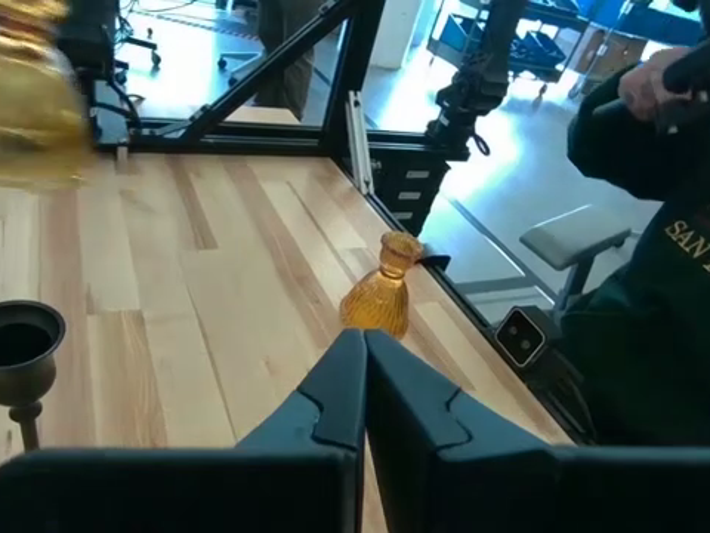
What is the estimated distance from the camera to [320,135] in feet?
2.563

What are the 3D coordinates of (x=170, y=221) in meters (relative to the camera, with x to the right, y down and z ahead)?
(-0.209, -0.051, 0.529)

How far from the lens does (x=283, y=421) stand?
0.064m

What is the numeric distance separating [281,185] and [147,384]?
0.373 metres

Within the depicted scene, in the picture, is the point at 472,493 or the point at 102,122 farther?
the point at 102,122

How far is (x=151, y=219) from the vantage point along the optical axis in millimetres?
522

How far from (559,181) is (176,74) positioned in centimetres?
280.5

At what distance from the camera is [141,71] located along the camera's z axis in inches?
120.79

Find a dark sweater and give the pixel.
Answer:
(688, 282)

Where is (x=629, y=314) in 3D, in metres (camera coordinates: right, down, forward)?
(0.265, 0.047, 0.482)

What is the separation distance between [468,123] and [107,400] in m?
0.746

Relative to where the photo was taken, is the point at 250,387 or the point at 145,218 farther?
the point at 145,218

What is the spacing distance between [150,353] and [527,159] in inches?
151.27

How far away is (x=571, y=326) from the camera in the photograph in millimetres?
512

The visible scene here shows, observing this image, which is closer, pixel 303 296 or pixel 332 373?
pixel 332 373

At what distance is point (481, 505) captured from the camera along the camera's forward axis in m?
0.046

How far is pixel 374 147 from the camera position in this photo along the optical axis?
0.817 metres

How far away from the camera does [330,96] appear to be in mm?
728
